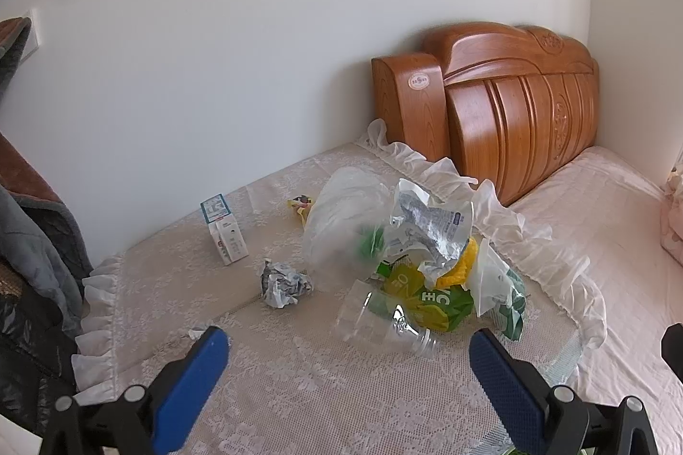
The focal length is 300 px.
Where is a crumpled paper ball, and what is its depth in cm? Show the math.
Position in the image: (284, 286)
Edge pixels: (279, 308), (290, 268)
Apparent size = sqrt((290 - 279)^2 + (308 - 268)^2) = 41 px
Actual size: about 4.8 cm
Depth = focal length * actual size / apparent size = 300 * 4.8 / 41 = 35.1 cm
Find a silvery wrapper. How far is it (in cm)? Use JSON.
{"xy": [425, 223], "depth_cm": 29.2}
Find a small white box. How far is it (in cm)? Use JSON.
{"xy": [226, 235], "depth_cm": 39.2}
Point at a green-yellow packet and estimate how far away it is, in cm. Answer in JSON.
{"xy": [425, 300], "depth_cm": 30.1}
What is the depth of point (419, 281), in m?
0.324
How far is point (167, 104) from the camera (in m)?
0.402
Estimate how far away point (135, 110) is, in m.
0.373
